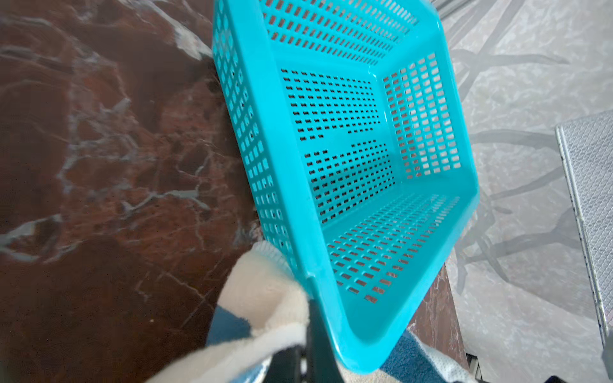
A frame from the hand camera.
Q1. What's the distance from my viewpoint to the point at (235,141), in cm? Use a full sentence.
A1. In this image, the depth of the point at (235,141) is roughly 19.0 cm.

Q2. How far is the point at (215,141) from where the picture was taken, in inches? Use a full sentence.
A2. Looking through the camera, the point at (215,141) is about 7.1 in away.

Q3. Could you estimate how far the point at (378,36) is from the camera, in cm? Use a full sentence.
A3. Looking through the camera, the point at (378,36) is about 27.5 cm away.

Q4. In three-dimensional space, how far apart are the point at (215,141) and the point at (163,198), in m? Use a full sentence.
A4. The point at (163,198) lies at a distance from the point at (215,141) of about 0.058 m.

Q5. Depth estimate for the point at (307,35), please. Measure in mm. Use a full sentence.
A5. The estimated depth of the point at (307,35) from the camera is 222 mm.

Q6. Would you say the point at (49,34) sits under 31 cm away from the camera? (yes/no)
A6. yes

